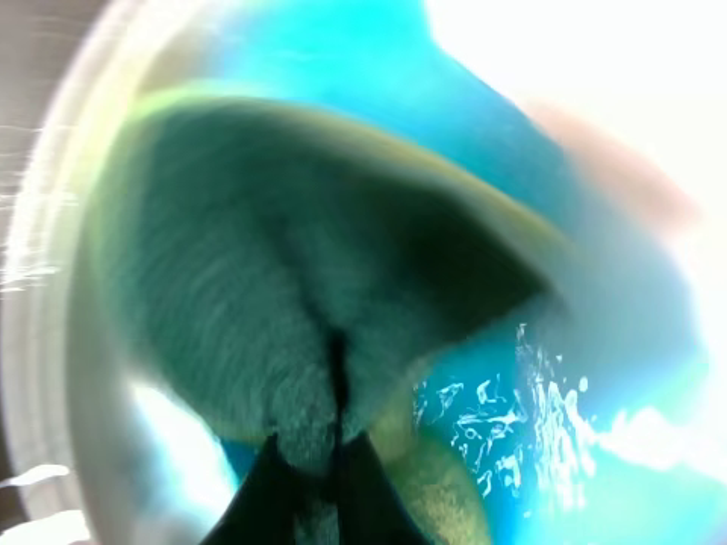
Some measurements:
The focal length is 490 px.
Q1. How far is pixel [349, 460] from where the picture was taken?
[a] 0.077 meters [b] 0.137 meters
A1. a

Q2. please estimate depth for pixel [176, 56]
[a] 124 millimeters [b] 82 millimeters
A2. b

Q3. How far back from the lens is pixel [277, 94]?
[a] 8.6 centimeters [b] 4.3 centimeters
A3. a

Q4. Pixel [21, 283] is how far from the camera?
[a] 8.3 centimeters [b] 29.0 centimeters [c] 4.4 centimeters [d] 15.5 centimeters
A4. a

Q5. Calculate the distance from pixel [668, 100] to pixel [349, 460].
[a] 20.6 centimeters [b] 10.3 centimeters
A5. b

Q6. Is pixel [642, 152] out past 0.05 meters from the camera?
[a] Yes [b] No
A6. a

